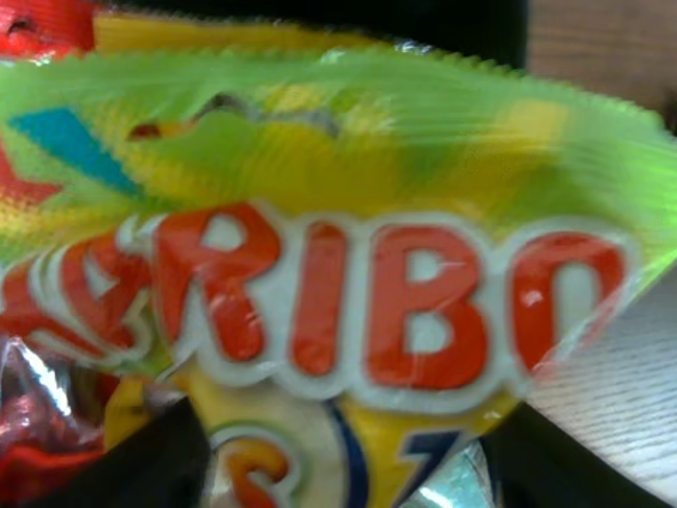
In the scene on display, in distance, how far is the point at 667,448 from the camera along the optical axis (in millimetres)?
272

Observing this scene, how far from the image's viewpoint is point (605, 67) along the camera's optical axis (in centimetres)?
22.2

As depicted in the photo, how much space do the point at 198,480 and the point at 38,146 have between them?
0.065m

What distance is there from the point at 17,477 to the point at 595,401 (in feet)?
0.866

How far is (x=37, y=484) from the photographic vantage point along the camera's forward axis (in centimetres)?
13.5

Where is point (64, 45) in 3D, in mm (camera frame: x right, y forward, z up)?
(-81, 135, 61)

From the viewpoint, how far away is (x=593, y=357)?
245 millimetres

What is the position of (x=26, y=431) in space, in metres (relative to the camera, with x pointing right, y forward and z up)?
(-0.089, 0.131, -0.050)

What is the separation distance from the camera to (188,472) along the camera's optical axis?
3.02 inches

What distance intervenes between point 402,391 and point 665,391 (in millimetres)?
277

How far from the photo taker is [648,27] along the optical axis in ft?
0.739

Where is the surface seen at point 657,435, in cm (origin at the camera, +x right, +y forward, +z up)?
(19.2, 26.8, -10.9)

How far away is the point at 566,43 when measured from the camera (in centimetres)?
21.3

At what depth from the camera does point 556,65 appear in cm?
21.4

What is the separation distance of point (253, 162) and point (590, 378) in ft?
0.799

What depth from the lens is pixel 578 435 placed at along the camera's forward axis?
0.821 ft
